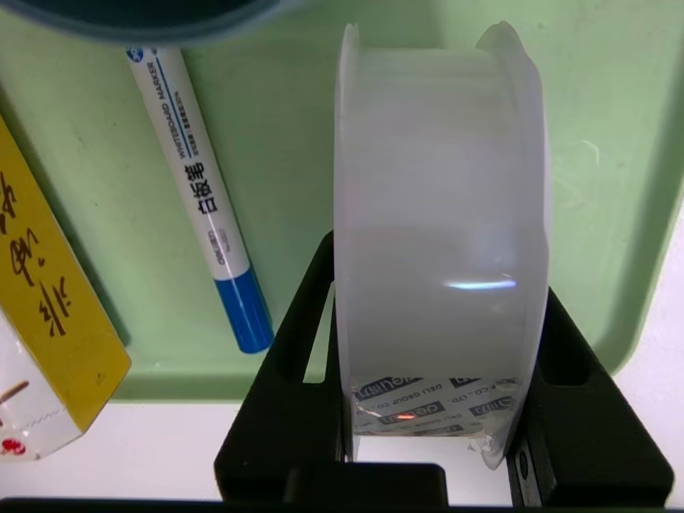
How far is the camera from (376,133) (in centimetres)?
7.3

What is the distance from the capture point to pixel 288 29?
0.155 m

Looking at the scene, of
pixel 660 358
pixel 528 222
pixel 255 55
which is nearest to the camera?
pixel 528 222

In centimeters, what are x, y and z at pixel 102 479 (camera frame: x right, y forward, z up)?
(-13.9, 27.7, -13.0)

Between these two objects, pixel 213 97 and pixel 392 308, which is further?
pixel 213 97

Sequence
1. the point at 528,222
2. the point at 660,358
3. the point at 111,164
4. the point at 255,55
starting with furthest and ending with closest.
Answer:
1. the point at 660,358
2. the point at 111,164
3. the point at 255,55
4. the point at 528,222

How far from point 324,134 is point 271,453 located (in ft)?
0.415

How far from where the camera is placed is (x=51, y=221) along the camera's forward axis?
180 millimetres

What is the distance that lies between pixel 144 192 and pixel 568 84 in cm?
16.3

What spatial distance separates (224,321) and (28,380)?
0.074 m

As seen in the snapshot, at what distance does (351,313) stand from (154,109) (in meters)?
0.119

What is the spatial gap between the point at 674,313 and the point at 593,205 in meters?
0.070

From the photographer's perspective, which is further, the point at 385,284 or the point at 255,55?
the point at 255,55

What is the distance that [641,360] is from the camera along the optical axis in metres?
0.208

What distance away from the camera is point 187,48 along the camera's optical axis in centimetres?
16.1

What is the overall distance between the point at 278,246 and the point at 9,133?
100 millimetres

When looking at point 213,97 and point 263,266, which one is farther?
point 263,266

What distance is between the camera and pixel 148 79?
151mm

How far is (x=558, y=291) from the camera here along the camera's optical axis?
0.634 feet

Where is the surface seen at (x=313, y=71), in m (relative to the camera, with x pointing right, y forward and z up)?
(-0.010, 0.161, 0.064)

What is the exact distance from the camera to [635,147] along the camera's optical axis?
0.162 metres

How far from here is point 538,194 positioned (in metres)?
0.069

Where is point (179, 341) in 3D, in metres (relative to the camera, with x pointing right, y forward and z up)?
(-0.075, 0.222, -0.040)
